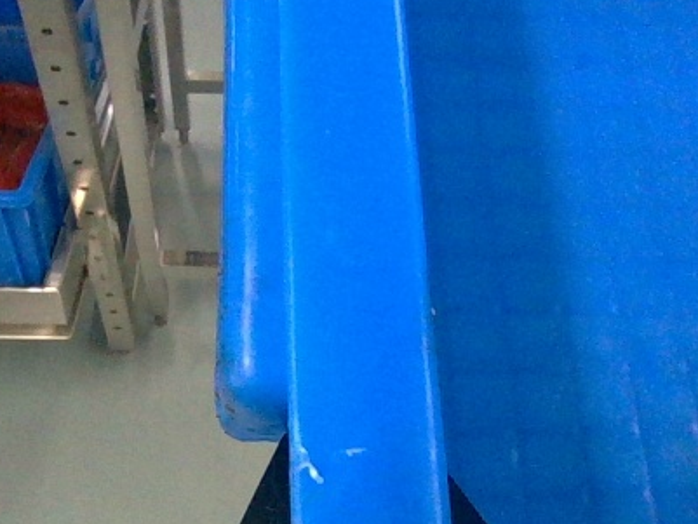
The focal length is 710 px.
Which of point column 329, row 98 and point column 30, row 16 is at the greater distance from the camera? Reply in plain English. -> Of point column 329, row 98 and point column 30, row 16, the more remote from the camera is point column 30, row 16.
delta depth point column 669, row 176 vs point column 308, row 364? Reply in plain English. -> Subtracting the depth of point column 308, row 364 from that of point column 669, row 176 gives 20.7 centimetres.
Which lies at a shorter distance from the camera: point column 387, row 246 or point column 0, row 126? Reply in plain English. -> Between point column 387, row 246 and point column 0, row 126, the lens is nearest to point column 387, row 246.
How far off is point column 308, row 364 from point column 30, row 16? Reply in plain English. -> The estimated distance from point column 308, row 364 to point column 30, row 16 is 86.3 centimetres.
